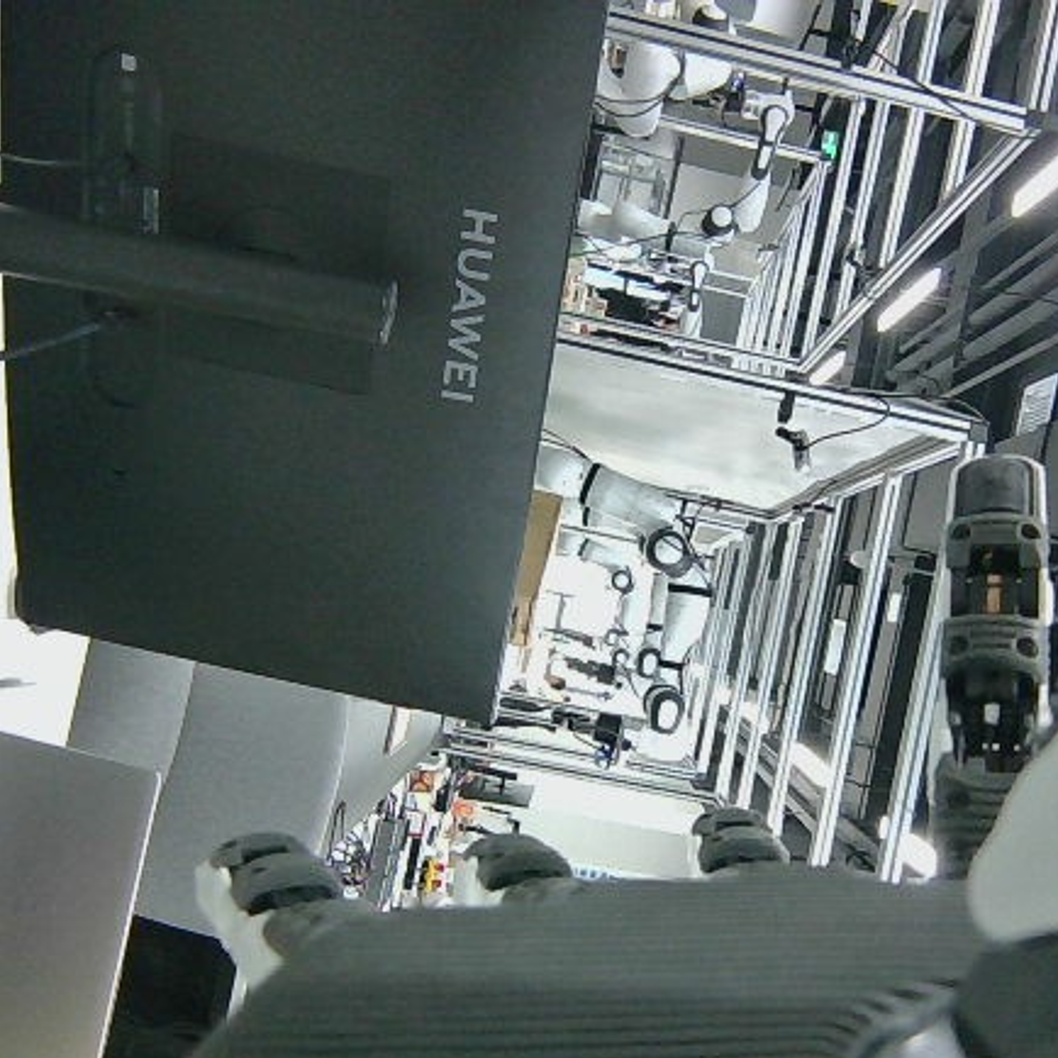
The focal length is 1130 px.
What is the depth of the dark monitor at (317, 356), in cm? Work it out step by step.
Real size ≈ 29.9 cm
Opposite edges: (45, 353), (550, 359)
Size in the image = √((550 − 45)² + (359 − 353)²) = 505 px
Depth = focal length × real size / size in the image = 1130 × 29.9 / 505 = 66.9 cm
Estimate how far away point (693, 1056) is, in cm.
8.4
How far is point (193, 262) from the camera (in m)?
0.554
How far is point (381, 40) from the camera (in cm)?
58.8
